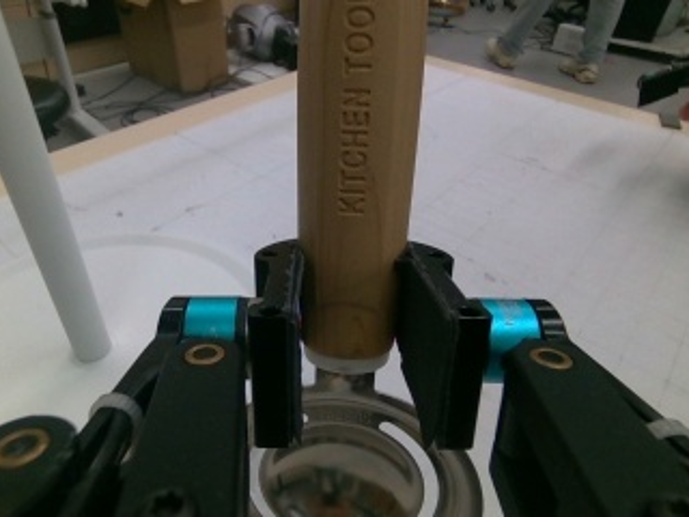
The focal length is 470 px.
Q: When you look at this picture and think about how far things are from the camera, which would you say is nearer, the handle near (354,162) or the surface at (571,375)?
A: The surface at (571,375) is closer.
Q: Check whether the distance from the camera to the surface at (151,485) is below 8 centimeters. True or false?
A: true
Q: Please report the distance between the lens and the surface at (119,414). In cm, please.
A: Looks like 6.1 centimeters.
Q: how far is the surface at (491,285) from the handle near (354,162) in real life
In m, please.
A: Around 0.257 meters, point to point.
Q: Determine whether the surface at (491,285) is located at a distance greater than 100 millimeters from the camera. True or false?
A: true
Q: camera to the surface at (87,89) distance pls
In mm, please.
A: About 2088 millimeters.
